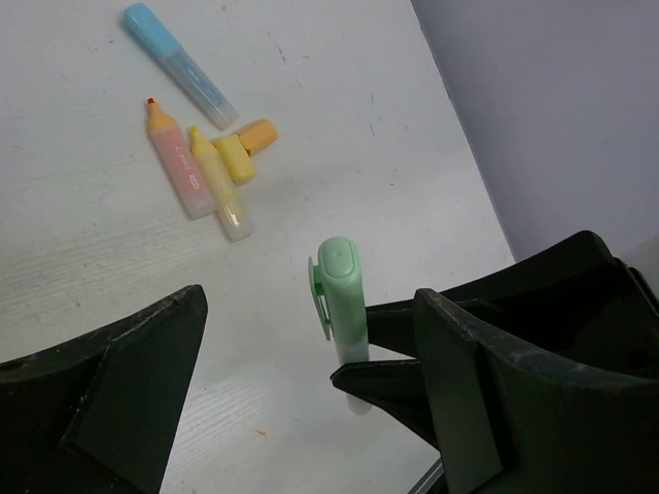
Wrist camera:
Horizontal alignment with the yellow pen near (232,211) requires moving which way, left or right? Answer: The yellow pen near (232,211)? left.
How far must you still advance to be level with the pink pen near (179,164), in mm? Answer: Around 176 millimeters to go.
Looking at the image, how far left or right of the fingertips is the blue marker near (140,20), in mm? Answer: Should be 144 millimeters to the left.
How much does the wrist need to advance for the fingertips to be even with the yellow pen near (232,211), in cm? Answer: It's 16.1 centimeters.
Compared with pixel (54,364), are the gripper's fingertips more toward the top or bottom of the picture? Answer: The gripper's fingertips are closer to the top edge than pixel (54,364).
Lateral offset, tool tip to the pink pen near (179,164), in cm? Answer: Probably 11.0 centimeters to the left.
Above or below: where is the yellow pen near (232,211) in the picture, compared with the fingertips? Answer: The yellow pen near (232,211) appears above the fingertips in the picture.
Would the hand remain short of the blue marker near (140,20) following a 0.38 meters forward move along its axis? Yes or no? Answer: no
